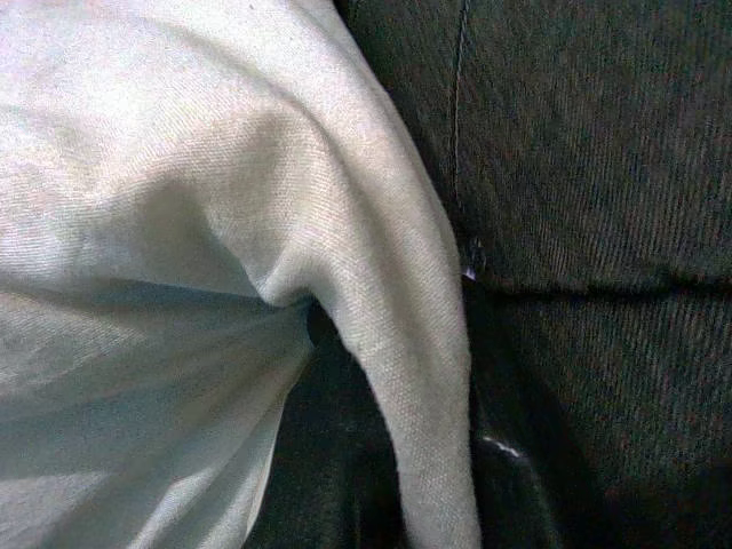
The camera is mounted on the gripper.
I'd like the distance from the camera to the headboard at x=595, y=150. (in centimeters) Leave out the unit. 7.3
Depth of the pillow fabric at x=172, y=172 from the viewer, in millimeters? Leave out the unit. 59
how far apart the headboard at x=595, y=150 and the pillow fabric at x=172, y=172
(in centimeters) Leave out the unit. 6.2
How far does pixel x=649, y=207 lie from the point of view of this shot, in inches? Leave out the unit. 2.7
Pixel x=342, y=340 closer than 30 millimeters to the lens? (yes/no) No
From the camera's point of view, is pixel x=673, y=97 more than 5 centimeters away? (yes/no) Yes
